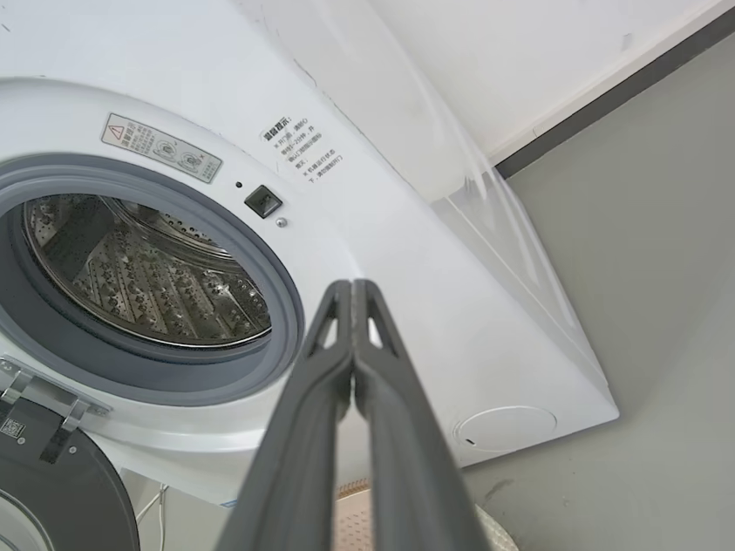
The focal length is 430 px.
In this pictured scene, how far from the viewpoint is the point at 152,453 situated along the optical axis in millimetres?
583

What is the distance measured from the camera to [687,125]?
0.705m

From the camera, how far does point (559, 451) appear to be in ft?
1.796

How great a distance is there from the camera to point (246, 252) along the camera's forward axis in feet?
1.178

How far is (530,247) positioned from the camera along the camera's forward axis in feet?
2.084

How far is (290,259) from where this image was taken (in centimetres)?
36.8

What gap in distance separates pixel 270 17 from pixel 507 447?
0.527 m

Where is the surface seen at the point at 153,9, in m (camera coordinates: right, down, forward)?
(-0.118, -0.147, 0.224)

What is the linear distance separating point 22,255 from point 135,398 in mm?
213

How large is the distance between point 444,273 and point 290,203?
0.135 metres

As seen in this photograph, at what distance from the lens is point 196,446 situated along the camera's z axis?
0.572m

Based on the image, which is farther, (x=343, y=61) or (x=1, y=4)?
(x=343, y=61)

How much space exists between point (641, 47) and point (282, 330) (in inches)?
32.08

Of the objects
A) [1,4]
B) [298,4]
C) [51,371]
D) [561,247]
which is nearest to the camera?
[1,4]

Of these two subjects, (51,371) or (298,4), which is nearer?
(298,4)

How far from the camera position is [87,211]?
64.2cm

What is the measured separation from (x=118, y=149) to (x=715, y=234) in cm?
69.9

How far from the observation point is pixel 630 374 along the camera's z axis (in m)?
0.545

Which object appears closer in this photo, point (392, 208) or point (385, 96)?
point (392, 208)

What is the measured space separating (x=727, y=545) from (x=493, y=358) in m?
0.270

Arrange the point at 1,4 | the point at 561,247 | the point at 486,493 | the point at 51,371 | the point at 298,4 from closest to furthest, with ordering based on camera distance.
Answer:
the point at 1,4 < the point at 298,4 < the point at 51,371 < the point at 486,493 < the point at 561,247

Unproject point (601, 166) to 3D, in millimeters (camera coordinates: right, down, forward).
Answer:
(422, -198, 788)

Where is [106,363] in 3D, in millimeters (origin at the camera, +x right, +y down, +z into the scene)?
(-326, 109, 517)
